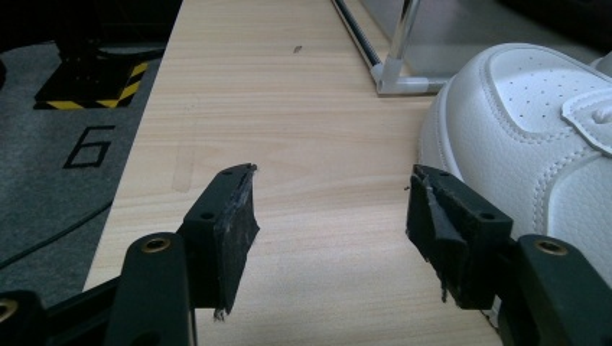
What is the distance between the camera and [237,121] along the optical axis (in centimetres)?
20.4

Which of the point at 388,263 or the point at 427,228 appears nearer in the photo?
the point at 427,228

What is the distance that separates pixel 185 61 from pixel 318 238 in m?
0.191

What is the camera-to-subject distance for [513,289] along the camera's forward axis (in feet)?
0.212

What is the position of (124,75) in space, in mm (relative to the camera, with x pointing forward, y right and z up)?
(1268, -738, 398)

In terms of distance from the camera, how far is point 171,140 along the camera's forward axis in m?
0.189

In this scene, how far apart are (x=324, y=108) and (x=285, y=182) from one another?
0.073m

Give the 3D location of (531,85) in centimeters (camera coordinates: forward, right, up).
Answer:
(14.1, 10.3, 4.0)

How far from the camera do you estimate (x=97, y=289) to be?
65mm

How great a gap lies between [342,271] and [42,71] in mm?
1660

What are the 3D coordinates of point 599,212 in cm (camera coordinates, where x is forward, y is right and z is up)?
(9.7, 9.2, -1.2)

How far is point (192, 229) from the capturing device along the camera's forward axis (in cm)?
7.2

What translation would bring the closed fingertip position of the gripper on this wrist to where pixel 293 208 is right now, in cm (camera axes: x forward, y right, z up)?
(4.7, -1.6, -1.0)

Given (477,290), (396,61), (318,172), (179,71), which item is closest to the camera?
(477,290)

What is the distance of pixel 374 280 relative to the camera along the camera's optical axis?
136mm

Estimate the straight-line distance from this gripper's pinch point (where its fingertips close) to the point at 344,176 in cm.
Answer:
6.4

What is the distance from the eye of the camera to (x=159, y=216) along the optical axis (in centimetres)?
15.2

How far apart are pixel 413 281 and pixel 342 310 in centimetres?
3.5

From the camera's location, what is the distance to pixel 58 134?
3.421 feet

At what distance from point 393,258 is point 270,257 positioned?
5.6cm

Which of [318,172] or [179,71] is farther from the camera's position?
[179,71]

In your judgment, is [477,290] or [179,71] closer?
[477,290]

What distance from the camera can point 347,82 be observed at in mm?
243

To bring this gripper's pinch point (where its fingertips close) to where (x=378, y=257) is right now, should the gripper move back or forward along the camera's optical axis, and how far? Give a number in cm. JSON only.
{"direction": "forward", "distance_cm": 3.0}

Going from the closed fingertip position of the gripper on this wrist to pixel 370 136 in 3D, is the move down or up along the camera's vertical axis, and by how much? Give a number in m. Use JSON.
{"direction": "up", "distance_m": 0.031}

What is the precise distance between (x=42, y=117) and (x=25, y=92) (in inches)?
7.76

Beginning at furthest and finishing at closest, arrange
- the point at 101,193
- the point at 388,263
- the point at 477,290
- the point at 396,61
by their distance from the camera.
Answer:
the point at 101,193
the point at 396,61
the point at 388,263
the point at 477,290
